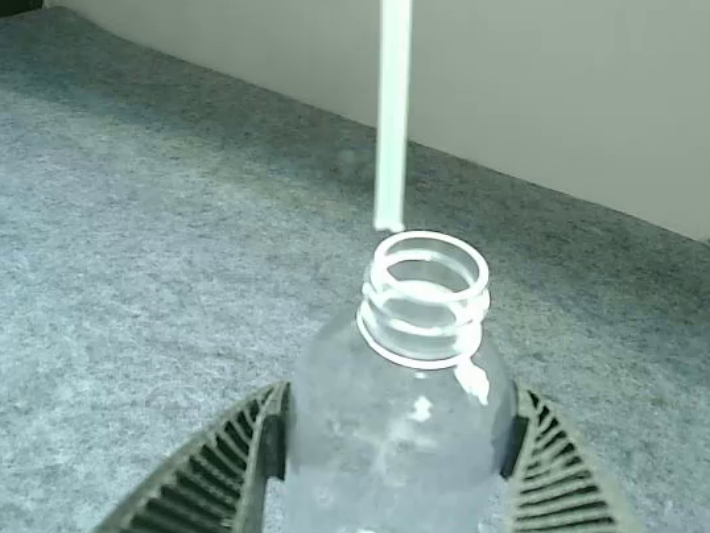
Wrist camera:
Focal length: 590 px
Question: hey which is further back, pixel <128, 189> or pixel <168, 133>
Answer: pixel <168, 133>

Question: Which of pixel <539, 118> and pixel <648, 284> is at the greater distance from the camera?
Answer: pixel <539, 118>

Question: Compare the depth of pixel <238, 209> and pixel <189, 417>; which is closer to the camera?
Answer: pixel <189, 417>

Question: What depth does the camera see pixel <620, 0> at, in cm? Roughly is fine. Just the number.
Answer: 38

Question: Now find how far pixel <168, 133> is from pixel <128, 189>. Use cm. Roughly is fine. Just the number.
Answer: 9

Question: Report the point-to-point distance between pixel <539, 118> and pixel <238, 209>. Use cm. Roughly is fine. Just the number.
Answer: 23

